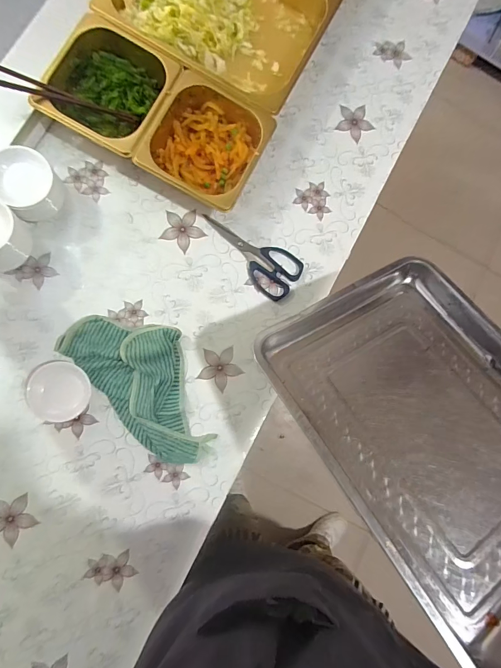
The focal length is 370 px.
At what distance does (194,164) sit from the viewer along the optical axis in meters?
0.63

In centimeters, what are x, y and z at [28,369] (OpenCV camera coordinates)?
(-33.4, 5.5, 55.1)

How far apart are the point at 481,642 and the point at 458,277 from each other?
151.1cm

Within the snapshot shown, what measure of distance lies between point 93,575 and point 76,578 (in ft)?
0.08

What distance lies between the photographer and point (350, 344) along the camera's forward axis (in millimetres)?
528

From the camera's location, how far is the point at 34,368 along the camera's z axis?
0.55 metres

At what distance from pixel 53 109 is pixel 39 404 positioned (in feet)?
1.42

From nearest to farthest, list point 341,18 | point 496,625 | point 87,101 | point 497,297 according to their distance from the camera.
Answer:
point 496,625
point 87,101
point 341,18
point 497,297

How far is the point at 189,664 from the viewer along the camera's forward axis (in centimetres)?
31.2

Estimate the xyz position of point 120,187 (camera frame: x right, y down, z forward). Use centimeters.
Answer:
(-21.3, -23.8, 61.1)

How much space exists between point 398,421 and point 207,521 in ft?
1.05

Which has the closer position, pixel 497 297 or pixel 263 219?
pixel 263 219

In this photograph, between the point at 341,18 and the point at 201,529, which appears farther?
the point at 341,18

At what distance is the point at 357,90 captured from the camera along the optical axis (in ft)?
2.30

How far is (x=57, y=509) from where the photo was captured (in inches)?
20.55

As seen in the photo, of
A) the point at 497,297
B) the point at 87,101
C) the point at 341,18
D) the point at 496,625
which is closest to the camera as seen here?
the point at 496,625

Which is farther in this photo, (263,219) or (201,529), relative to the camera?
(263,219)

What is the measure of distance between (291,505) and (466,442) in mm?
980

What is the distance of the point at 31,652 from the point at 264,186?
2.573ft

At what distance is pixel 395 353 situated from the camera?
53.0 cm

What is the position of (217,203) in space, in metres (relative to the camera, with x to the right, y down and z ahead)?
(-0.049, -0.196, 0.564)

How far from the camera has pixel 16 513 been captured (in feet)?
1.71

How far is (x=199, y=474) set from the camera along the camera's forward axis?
0.56 m
